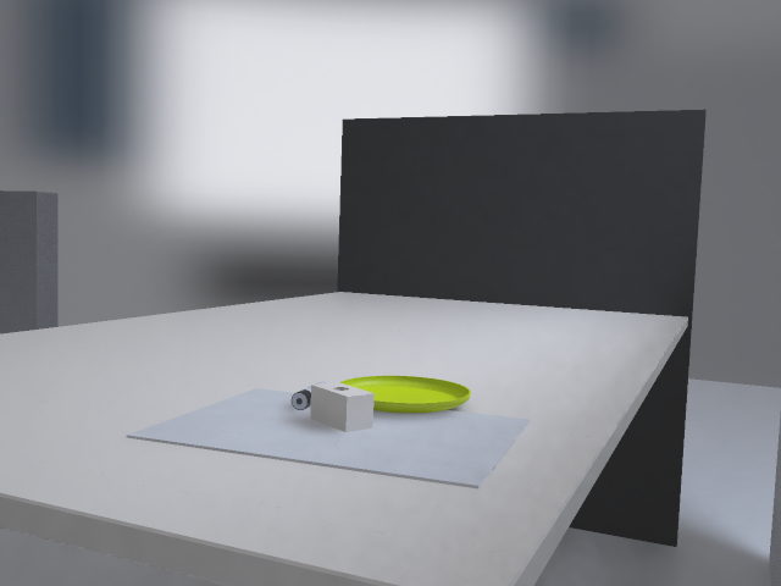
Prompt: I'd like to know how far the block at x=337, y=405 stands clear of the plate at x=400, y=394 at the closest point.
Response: About 2.5 cm.

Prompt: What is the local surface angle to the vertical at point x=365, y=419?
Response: About 0°.

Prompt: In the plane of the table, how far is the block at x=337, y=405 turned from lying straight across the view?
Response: About 52°.

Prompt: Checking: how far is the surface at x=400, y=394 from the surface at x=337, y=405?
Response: About 17.4 cm.

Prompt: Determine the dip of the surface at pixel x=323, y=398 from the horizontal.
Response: About 90°.

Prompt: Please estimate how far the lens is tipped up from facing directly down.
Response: About 85°.

